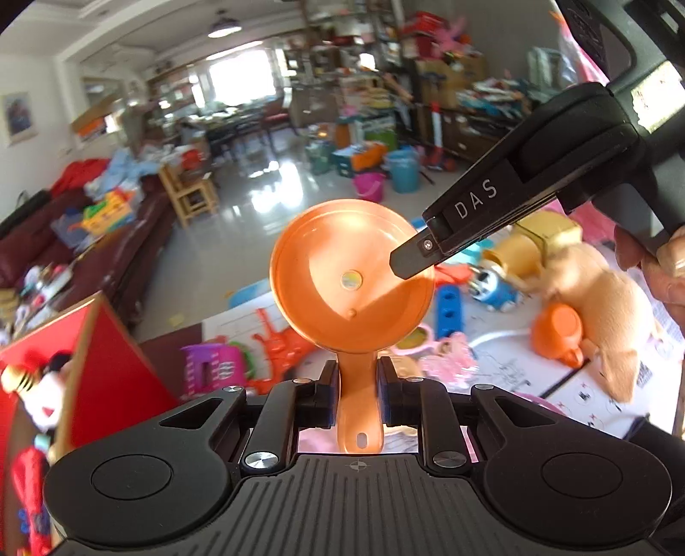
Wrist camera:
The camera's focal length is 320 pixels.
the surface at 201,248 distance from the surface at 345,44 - 2.6 meters
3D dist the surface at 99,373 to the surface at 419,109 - 2.7 meters
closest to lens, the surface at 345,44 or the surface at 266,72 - the surface at 345,44
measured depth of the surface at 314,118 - 3.0 meters
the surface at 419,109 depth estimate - 2.3 meters
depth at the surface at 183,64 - 3.7 meters
